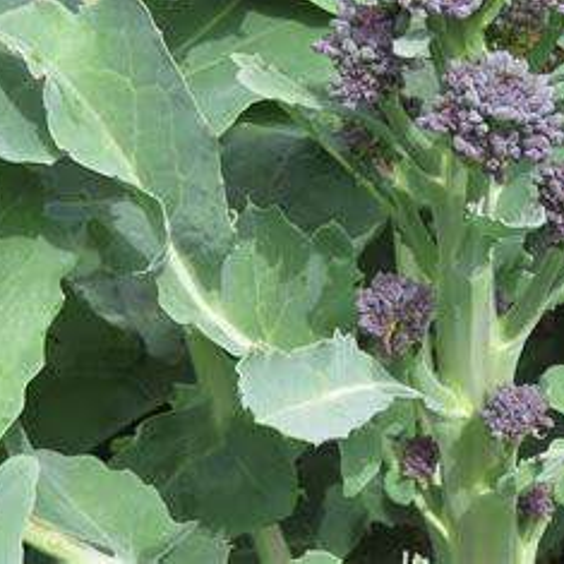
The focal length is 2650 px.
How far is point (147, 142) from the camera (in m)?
0.983
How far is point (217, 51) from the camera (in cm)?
113.2
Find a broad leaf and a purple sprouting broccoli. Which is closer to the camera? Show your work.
Broad leaf: pixel (214, 466), depth ~ 109.1 cm
Purple sprouting broccoli: pixel (495, 111), depth ~ 90.4 cm
Compare the depths: 90.4 < 109.1
Answer: purple sprouting broccoli
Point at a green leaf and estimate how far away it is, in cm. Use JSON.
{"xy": [318, 390], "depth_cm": 93.3}
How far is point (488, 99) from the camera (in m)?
0.905
